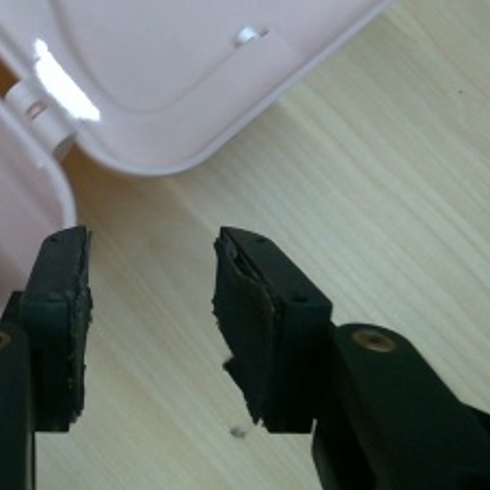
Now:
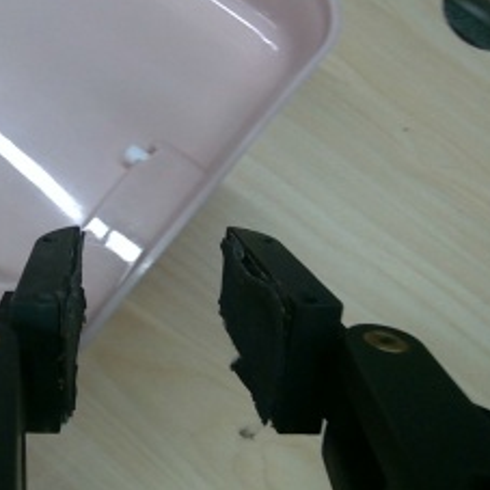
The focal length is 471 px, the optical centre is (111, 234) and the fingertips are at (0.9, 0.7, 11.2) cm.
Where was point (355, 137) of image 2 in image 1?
[412, 90]
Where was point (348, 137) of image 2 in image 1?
[406, 89]
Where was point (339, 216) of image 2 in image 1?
[384, 158]
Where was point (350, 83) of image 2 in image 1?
[417, 41]
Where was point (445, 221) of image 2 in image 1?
[480, 179]
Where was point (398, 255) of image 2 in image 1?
[432, 202]
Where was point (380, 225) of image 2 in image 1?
[421, 173]
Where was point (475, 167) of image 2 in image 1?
out of view
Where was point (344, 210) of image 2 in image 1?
[389, 153]
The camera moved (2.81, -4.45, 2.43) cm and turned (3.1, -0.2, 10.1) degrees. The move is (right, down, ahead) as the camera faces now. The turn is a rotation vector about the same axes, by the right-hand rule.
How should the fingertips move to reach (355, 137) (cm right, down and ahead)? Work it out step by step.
Same point in image 1: (412, 90)
Lens distortion: small
With the camera's turn undone = (412, 90) rotated by (-3.1, 0.2, -10.1) degrees = (382, 67)
Parallax in y = 67 - 137 = -70 px
Pixels from centre = 67 - 234 = -167 px
Depth = (focal length × move down - pixels from centre × move ahead) / parallax = (471 × (-4.45) - (-167) × 2.43) / (-70) = (-2095.95 - (-405.81)) / (-70) = -1690.14 / (-70) = 24.1 cm
Right of the camera = (x - centre x) × depth / focal length = (355 - 111) × 24.1 / 471 = 12.5 cm
Down from the camera = (y - centre y) × depth / focal length = (137 - 234) × 24.1 / 471 = -5.0 cm
Offset = (right, down, depth) - fingertips = (12.5, -5.0, 24.1) - (0.9, 0.7, 11.2) = (11.6, -5.7, 12.9) cm
Between the fingers? no
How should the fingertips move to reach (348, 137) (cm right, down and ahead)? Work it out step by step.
Same point in image 1: (406, 89)
Lens distortion: small
With the camera's turn undone = (406, 89) rotated by (-3.1, 0.2, -10.1) degrees = (376, 68)
Parallax in y = 68 - 137 = -69 px
Pixels from centre = 68 - 234 = -166 px
Depth = (focal length × move down - pixels from centre × move ahead) / parallax = (471 × (-4.45) - (-166) × 2.43) / (-69) = (-2095.95 - (-403.38)) / (-69) = -1692.57 / (-69) = 24.5 cm
Right of the camera = (x - centre x) × depth / focal length = (348 - 111) × 24.5 / 471 = 12.3 cm
Down from the camera = (y - centre y) × depth / focal length = (137 - 234) × 24.5 / 471 = -5.0 cm
Offset = (right, down, depth) - fingertips = (12.3, -5.0, 24.5) - (0.9, 0.7, 11.2) = (11.4, -5.7, 13.3) cm
Between the fingers? no
